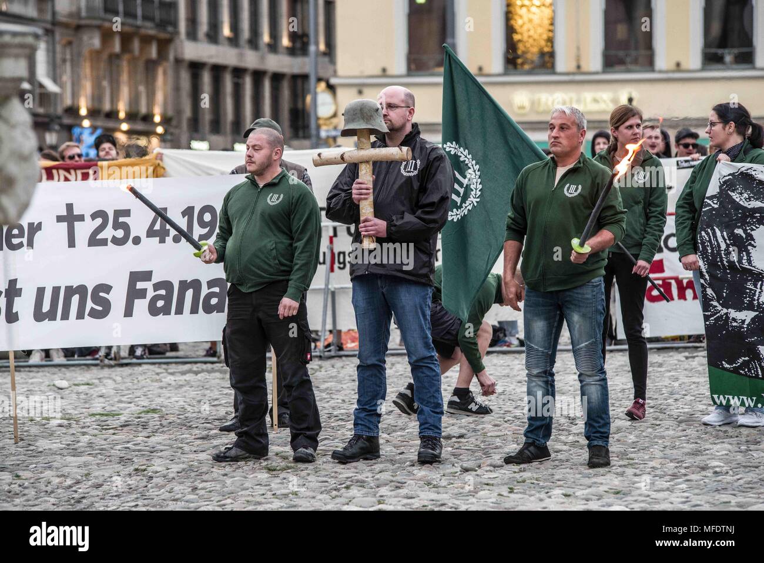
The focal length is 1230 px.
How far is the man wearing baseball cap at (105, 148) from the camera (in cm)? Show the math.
Opposite edges: (105, 133), (105, 160)
Actual size ~ 31.5 cm
Size in the image = 160 - 133 = 27 px
Distance from the camera = focal length * actual size / size in the image = 1230 * 31.5 / 27 = 1435.0 cm
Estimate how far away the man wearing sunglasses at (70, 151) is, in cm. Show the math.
Opposite edges: (58, 152), (82, 152)
Actual size ~ 28.0 cm
Size in the image = 82 - 58 = 24 px
Distance from the camera = focal length * actual size / size in the image = 1230 * 28.0 / 24 = 1435.0 cm
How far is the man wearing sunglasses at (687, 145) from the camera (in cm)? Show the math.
Opposite edges: (687, 127), (687, 157)
Actual size ~ 32.3 cm
Size in the image = 157 - 127 = 30 px
Distance from the camera = focal length * actual size / size in the image = 1230 * 32.3 / 30 = 1324.3 cm
